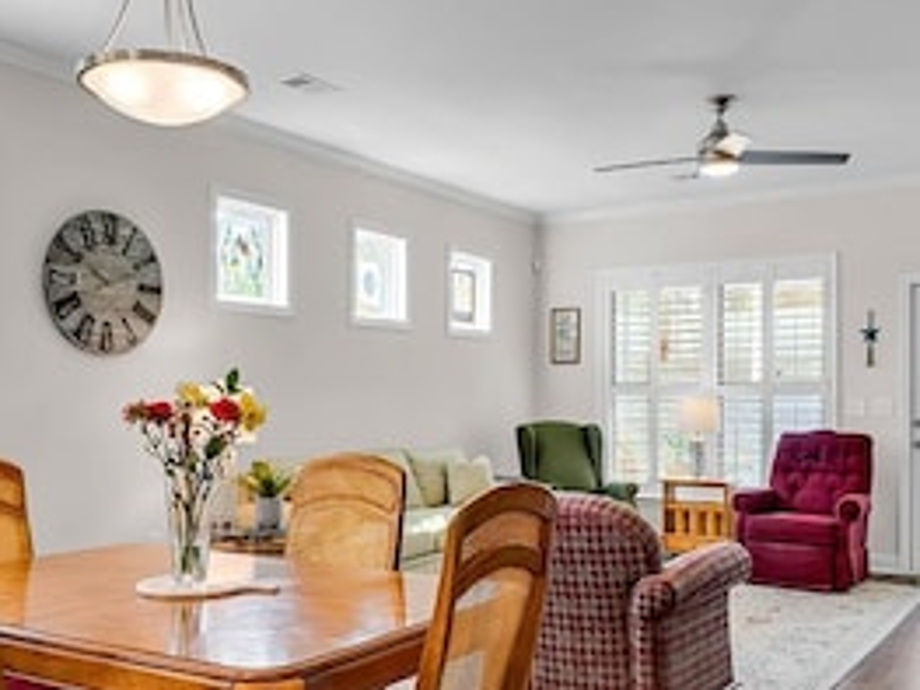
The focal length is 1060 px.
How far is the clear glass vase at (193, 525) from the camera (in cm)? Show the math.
Edge pixels: (190, 467), (195, 585)
Physical span ≈ 27.9 cm
Span in pixels = √((195 − 190)² + (585 − 467)²) = 118 px
Distance = focal length × physical span ÷ span in pixels = 1060 × 27.9 ÷ 118 = 250.6 cm
